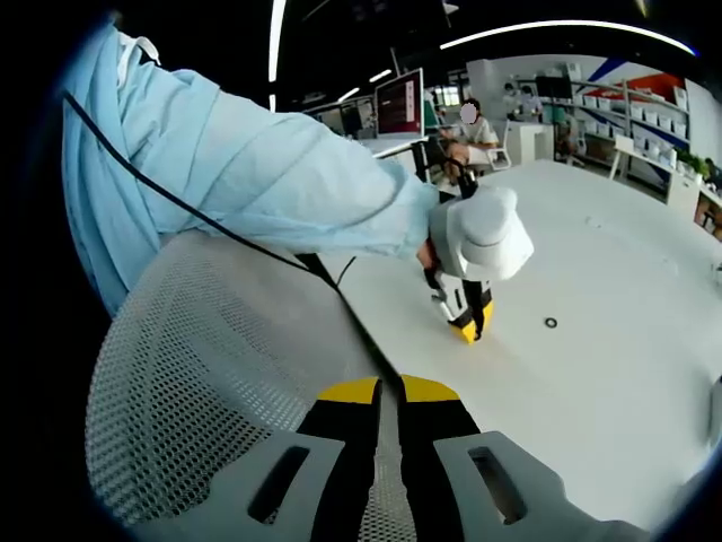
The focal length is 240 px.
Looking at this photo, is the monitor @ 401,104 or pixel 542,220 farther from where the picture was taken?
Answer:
The monitor @ 401,104
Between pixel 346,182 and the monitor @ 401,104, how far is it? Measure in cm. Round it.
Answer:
74 centimeters
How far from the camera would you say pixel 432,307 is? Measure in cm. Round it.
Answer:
35 centimeters
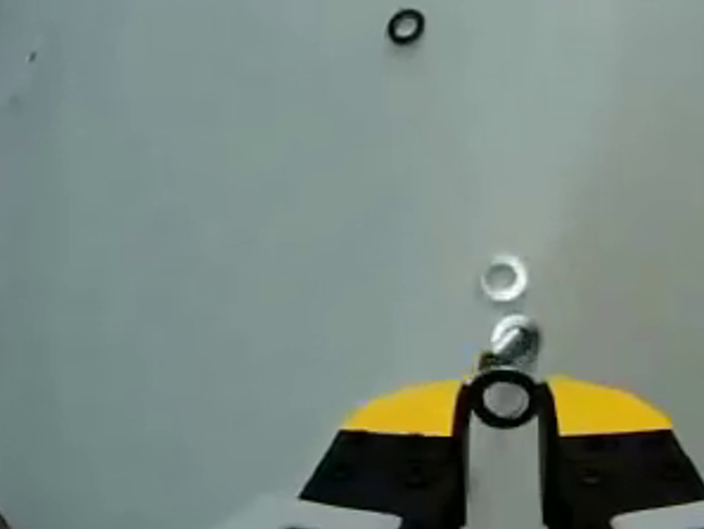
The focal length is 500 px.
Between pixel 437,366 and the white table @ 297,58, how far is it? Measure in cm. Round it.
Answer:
17 centimeters
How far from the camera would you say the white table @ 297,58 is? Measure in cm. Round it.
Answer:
24 centimeters
